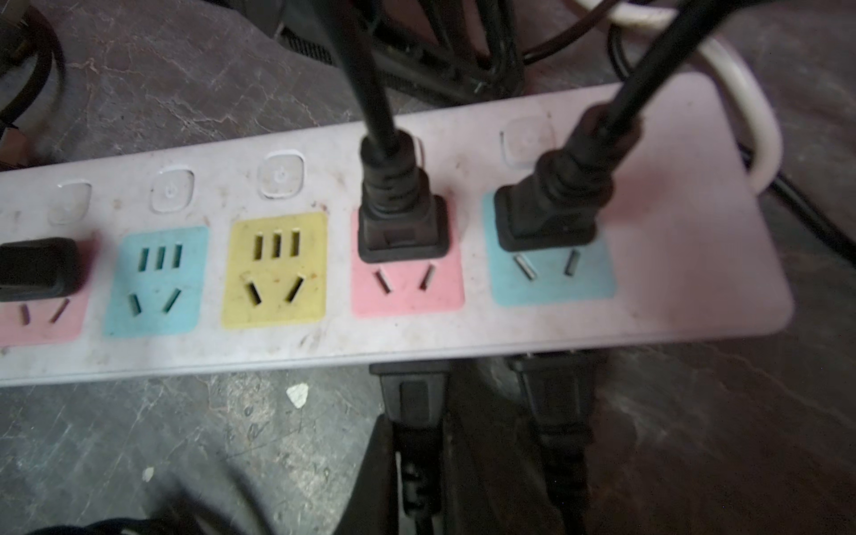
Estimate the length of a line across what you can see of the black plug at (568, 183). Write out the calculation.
Real size ≈ 1.8 cm
Opposite edges: (543, 154), (596, 214)
Size in the image = sqrt((596 - 543)^2 + (214 - 154)^2) = 80 px
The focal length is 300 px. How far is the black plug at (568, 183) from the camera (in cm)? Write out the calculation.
Distance = focal length * real size / size in the image = 300 * 1.8 / 80 = 6.8 cm
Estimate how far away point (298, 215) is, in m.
0.097
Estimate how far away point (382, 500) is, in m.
0.063
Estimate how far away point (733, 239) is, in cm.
8.0
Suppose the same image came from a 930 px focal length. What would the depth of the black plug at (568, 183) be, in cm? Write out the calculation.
Distance = focal length * real size / size in the image = 930 * 1.8 / 80 = 20.9 cm
